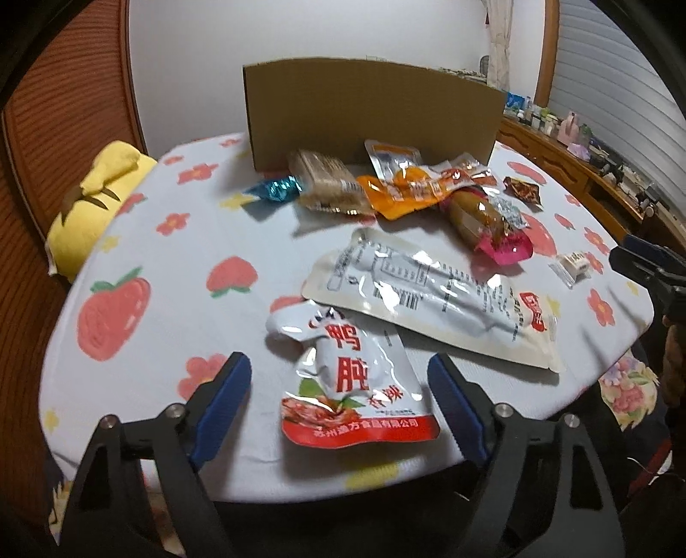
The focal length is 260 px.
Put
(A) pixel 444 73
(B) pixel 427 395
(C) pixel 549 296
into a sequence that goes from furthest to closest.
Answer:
(A) pixel 444 73, (C) pixel 549 296, (B) pixel 427 395

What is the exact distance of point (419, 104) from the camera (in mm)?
223

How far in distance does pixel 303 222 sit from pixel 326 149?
0.11 metres

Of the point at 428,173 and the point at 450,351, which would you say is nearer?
the point at 450,351

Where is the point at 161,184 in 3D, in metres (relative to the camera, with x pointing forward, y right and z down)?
(0.256, -0.224, -0.125)

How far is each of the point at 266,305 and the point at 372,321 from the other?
0.06 meters

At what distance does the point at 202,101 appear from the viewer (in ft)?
4.70

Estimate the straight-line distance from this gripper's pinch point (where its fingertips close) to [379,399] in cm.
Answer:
3.2

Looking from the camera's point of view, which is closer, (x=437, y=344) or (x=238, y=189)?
(x=437, y=344)

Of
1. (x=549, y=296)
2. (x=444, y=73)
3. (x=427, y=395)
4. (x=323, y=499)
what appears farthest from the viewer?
(x=444, y=73)

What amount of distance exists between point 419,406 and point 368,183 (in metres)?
0.18

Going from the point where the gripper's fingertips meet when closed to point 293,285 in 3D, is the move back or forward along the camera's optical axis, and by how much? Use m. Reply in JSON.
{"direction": "forward", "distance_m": 0.030}

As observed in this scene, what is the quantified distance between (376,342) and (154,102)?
7.672 ft

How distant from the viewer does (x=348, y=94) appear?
20.7 cm

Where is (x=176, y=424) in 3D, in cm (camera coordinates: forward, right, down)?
(6.0, -5.0, 4.2)

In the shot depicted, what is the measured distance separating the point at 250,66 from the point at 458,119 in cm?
23.1

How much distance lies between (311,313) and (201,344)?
65mm

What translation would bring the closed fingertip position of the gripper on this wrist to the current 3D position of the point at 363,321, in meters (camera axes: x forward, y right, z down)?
(0.007, 0.012, -0.015)

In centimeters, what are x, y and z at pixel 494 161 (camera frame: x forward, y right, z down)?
(34.1, 24.9, -20.0)

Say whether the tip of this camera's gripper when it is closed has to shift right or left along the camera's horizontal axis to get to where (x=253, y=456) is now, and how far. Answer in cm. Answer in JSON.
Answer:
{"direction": "left", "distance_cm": 3.9}

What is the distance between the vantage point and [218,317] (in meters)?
0.14

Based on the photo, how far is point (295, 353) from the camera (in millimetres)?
131

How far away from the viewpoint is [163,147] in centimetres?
158.1

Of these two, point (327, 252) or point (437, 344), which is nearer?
point (437, 344)

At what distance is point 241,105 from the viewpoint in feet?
5.13

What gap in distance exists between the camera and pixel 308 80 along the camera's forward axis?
19.0cm

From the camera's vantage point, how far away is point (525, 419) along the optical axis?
0.06 meters
